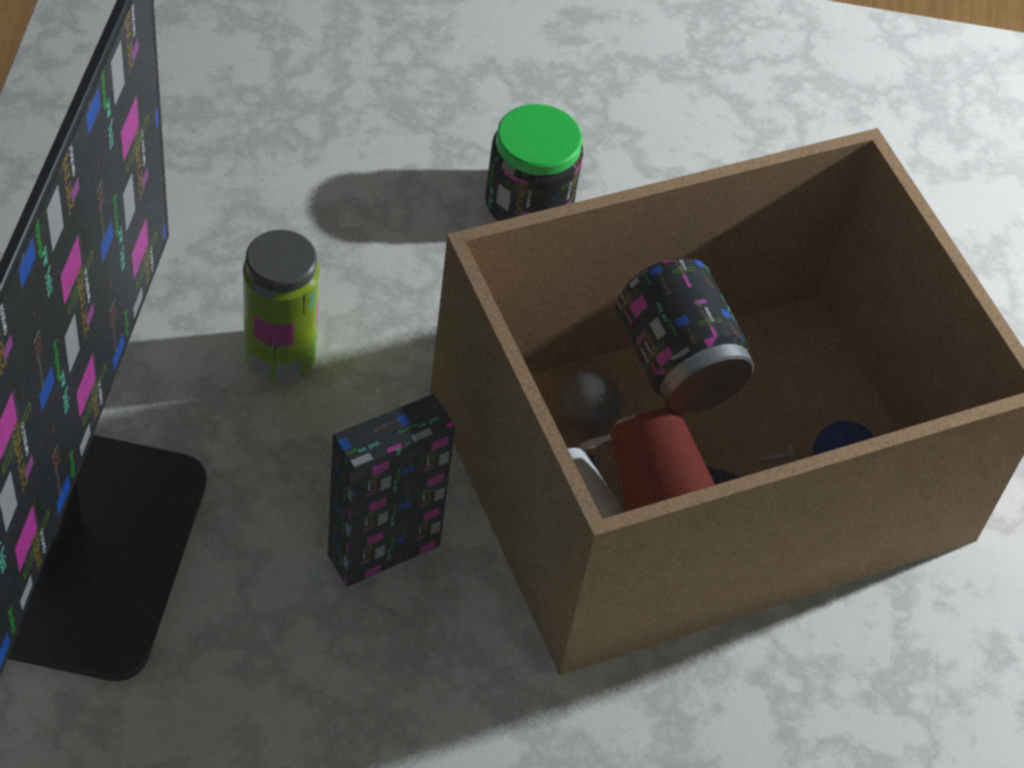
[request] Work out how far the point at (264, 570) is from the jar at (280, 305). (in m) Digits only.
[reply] 0.22
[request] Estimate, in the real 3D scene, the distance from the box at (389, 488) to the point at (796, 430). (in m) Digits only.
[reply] 0.42
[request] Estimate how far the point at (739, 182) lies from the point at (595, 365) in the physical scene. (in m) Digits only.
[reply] 0.23
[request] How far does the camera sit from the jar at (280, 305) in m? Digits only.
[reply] 1.68
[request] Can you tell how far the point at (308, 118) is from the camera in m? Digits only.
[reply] 1.97
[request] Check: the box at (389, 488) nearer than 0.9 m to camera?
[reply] no
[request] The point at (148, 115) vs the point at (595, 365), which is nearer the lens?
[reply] point at (148, 115)
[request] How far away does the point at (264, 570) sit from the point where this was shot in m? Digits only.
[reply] 1.66
